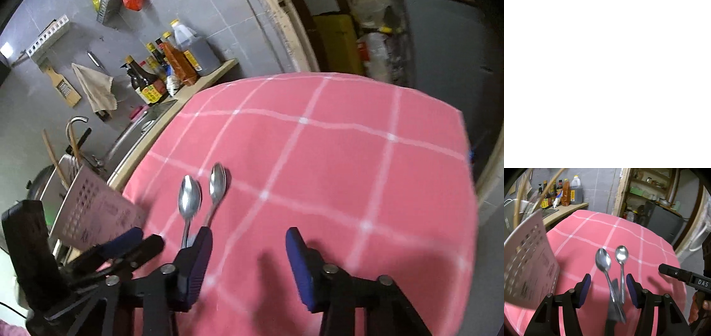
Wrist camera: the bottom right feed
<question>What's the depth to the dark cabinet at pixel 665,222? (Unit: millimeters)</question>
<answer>About 699 millimeters.</answer>
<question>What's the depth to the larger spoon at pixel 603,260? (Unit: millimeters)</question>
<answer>About 172 millimeters.</answer>
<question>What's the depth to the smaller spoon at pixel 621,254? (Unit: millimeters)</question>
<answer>About 187 millimeters.</answer>
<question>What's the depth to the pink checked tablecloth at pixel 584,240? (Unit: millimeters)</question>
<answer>About 205 millimeters.</answer>
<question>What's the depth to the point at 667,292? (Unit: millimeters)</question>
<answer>About 147 millimeters.</answer>
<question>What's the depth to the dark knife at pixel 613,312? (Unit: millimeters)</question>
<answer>About 115 millimeters.</answer>
